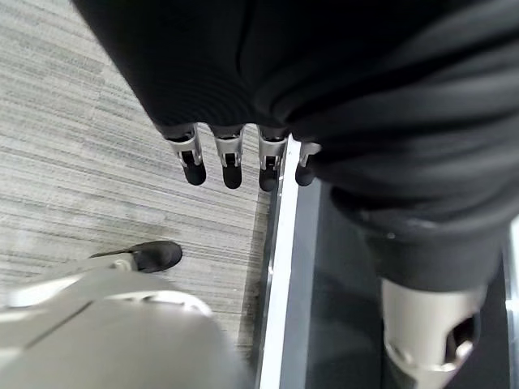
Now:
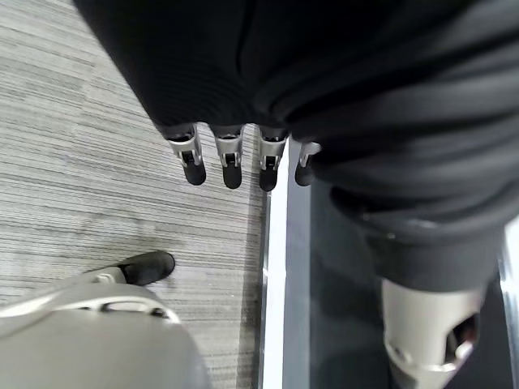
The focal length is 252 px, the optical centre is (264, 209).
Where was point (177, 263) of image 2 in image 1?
[184, 254]
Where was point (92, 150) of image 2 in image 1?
[108, 135]
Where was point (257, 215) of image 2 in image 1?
[264, 213]
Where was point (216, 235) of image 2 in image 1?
[223, 229]
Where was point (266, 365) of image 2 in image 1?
[264, 361]
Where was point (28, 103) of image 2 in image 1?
[47, 82]
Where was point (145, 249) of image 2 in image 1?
[154, 237]
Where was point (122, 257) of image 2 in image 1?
[132, 243]
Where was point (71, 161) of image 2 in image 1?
[87, 145]
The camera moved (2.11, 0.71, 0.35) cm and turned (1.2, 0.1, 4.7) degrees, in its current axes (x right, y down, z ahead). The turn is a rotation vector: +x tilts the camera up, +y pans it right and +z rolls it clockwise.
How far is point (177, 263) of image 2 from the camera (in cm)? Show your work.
Match in image 1: (184, 254)
Lens distortion: small
With the camera's turn undone = (184, 254) rotated by (-1.2, -0.1, -4.7) degrees = (187, 266)
Parallax in x = 187 - 177 = 10 px
Pixels from centre = 187 - 264 = -77 px
Depth = (focal length * move right - pixels from centre * move ahead) / parallax = (252 * 2.11 - (-77) * 0.35) / 10 = (531.72 - (-26.95)) / 10 = 558.67 / 10 = 55.9 cm
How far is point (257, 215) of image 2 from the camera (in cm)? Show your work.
Match in image 1: (264, 213)
Lens distortion: small
With the camera's turn undone = (264, 213) rotated by (-1.2, -0.1, -4.7) degrees = (264, 218)
Parallax in x = 264 - 257 = 7 px, too small to triangulate
Estimated depth: about 67.3 cm
